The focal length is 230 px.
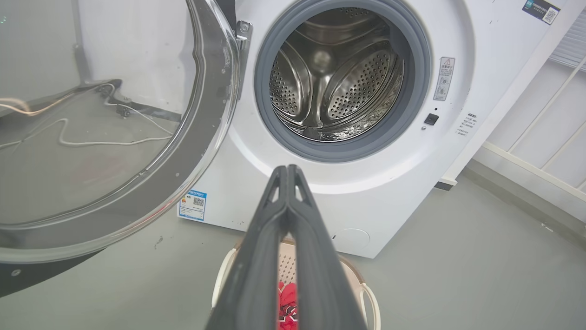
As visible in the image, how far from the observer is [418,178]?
0.54 m

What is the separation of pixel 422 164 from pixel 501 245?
903mm

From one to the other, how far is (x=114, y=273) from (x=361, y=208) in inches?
23.91

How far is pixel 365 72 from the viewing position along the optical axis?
0.79 metres

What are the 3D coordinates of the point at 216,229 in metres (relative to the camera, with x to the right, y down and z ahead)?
(-0.226, 0.190, 0.681)

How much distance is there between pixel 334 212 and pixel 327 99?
43.9 centimetres

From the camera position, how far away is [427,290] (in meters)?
0.72

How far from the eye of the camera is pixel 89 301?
45.6cm

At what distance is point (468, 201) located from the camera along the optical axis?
128.2cm

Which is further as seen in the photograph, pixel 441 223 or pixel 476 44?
pixel 441 223

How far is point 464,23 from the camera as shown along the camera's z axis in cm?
37.0

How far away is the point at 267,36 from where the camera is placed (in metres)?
0.40

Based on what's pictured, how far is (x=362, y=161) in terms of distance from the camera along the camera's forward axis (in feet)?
1.77

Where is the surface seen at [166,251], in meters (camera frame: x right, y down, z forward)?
(-0.327, 0.223, 0.589)

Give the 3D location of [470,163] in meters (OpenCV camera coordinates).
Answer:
(1.334, -0.009, 1.702)

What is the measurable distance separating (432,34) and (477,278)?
0.88 metres

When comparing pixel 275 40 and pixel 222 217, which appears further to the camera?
pixel 222 217

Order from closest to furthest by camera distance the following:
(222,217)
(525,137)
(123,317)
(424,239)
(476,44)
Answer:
(476,44)
(123,317)
(222,217)
(424,239)
(525,137)

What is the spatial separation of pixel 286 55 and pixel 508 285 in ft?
3.80

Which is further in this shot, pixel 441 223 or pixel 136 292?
pixel 441 223

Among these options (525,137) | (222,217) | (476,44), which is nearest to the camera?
(476,44)

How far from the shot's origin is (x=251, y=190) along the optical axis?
575 mm

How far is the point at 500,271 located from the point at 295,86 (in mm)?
1072
